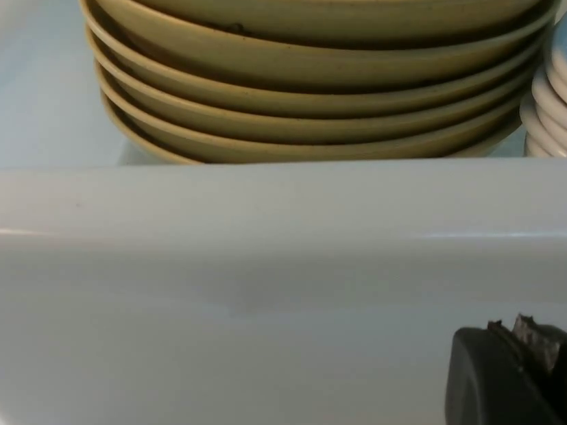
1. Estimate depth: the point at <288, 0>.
201 mm
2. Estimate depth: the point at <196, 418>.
211 mm
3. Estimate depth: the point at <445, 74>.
228 mm
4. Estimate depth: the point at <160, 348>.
181 mm
